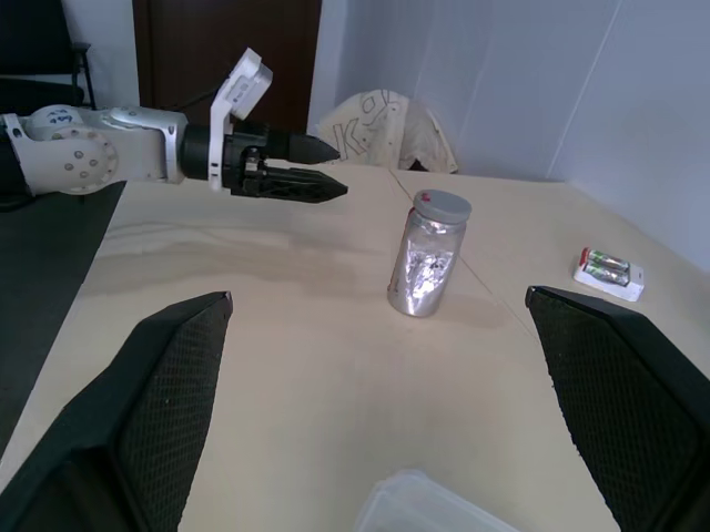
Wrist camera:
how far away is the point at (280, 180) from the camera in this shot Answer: Approx. 0.375 m.
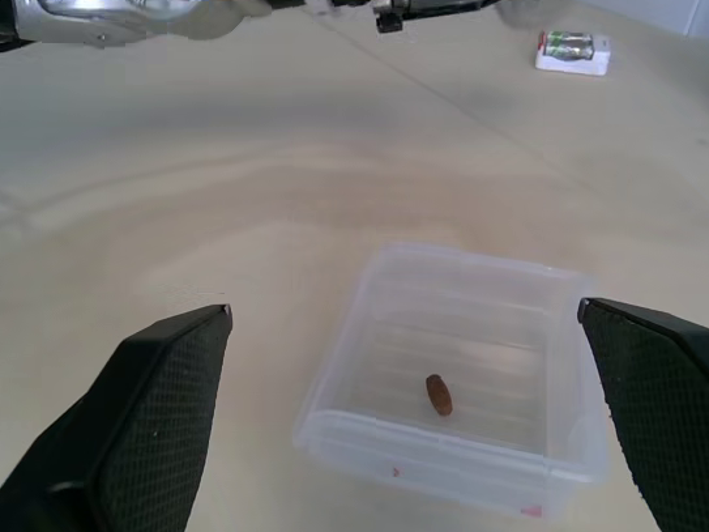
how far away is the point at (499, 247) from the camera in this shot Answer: Approx. 0.327 m.
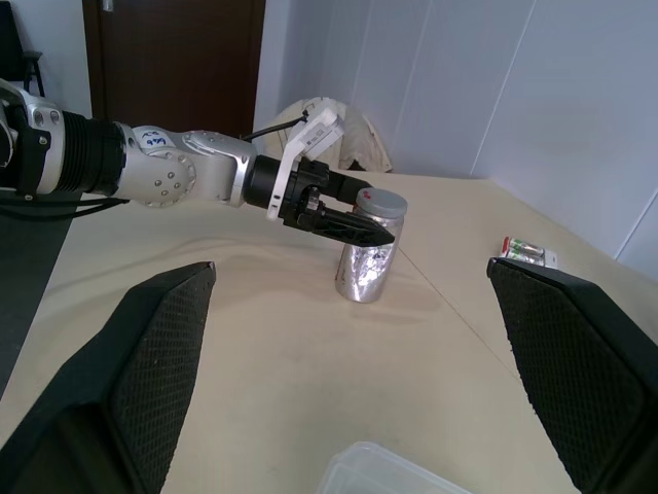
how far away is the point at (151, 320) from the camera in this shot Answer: Approx. 0.068 m.
